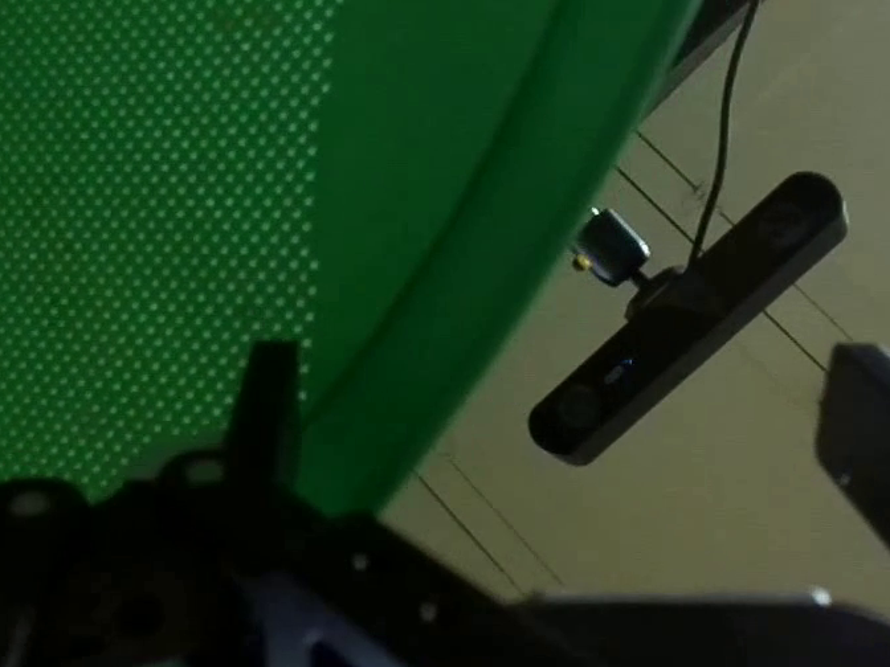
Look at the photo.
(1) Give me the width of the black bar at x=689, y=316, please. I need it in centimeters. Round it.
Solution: 4 cm
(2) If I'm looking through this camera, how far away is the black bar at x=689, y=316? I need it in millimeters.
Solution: 429 mm
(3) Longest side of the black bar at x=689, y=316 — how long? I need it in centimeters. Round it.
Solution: 17 cm
